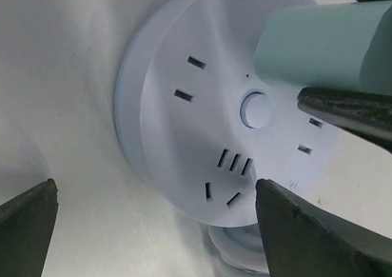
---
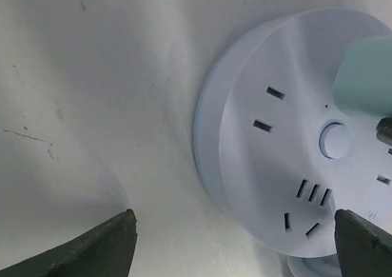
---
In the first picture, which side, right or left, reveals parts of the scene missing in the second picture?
right
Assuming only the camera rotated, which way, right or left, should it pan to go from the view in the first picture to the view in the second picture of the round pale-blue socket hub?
left
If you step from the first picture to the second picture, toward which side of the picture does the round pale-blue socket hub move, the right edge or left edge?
right edge
